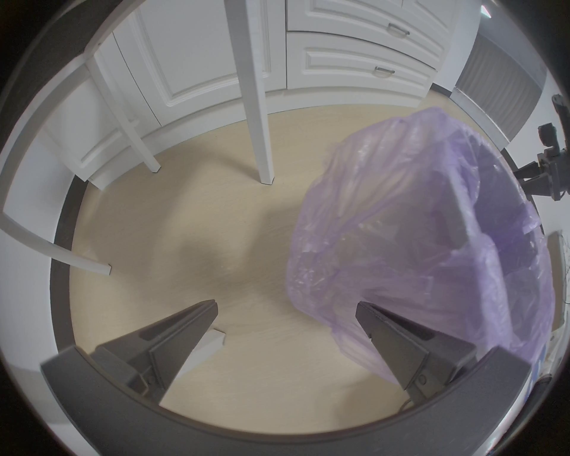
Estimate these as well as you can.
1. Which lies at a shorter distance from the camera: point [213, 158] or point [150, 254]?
It looks like point [150, 254] is nearer.
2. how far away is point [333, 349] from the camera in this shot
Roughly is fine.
It's 8 inches away.
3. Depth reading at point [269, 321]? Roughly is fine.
Point [269, 321] sits about 9 inches away.
